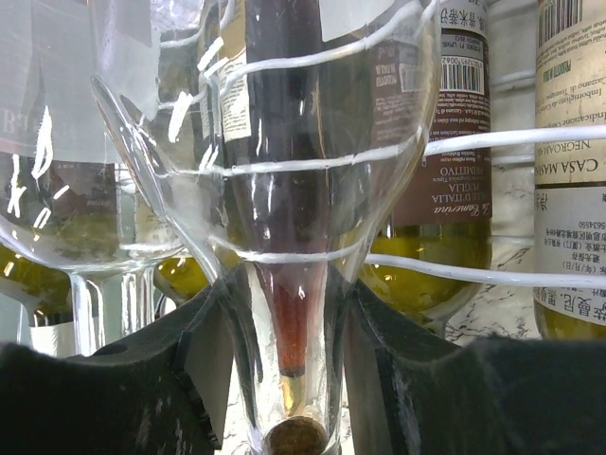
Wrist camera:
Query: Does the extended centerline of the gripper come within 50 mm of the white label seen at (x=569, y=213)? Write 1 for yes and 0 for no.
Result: 0
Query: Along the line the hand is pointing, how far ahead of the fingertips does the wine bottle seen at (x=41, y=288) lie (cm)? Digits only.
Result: 2.7
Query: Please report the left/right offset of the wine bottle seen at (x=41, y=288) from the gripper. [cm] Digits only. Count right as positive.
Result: -14.2
